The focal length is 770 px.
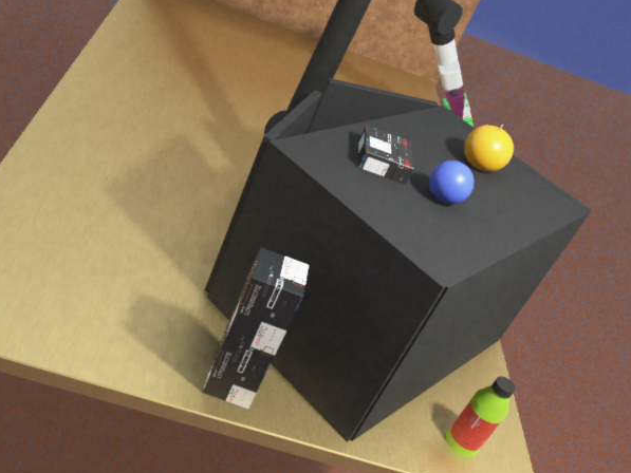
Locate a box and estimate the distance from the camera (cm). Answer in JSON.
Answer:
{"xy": [256, 327], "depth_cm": 99.0}

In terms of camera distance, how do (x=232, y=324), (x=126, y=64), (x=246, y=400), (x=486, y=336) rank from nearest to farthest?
(x=232, y=324)
(x=246, y=400)
(x=486, y=336)
(x=126, y=64)

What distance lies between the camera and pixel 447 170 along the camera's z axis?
1067mm

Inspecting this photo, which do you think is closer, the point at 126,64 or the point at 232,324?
the point at 232,324

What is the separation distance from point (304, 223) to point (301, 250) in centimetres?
4.1

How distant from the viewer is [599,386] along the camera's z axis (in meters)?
2.75

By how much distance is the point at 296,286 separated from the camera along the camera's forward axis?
96.4 cm

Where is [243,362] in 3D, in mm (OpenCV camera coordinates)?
(-96, 169, 1026)

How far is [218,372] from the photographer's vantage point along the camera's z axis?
1.04 m

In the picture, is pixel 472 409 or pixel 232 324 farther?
pixel 472 409

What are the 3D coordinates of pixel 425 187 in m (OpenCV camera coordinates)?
(0.159, -0.071, 1.121)

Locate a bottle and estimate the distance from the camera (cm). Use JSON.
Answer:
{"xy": [480, 417], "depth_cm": 111.8}

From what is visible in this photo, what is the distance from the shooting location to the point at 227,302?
1194mm

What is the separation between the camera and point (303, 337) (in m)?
1.10

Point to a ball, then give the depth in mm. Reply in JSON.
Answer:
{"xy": [451, 182], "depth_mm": 1062}

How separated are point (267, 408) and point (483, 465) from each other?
0.34 meters

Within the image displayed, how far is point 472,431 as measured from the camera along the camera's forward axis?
1133 millimetres

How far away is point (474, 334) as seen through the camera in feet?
4.03

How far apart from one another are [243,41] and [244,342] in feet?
4.21

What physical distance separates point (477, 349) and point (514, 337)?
153.4 centimetres
